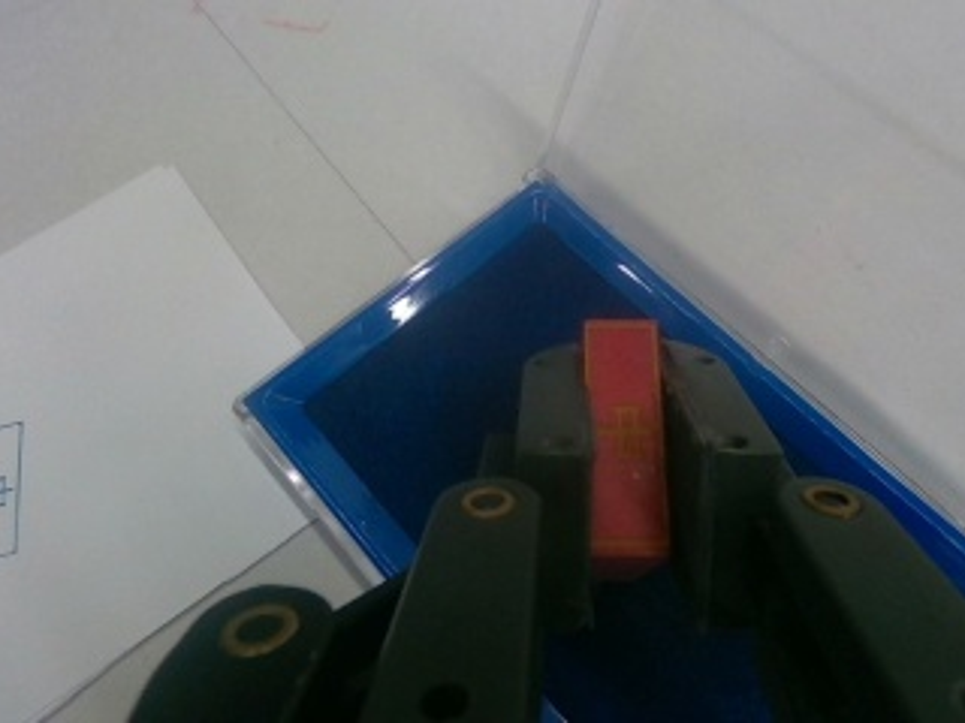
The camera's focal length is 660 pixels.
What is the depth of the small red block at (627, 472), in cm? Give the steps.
Real size ≈ 3.7 cm
Opposite edges: (621, 319), (631, 572)
Size in the image = √((631 − 621)² + (572 − 319)²) = 253 px
Depth = focal length × real size / size in the image = 660 × 3.7 / 253 = 9.7 cm
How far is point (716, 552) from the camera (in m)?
0.075
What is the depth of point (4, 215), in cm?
16.9
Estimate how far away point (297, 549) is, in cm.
13.5
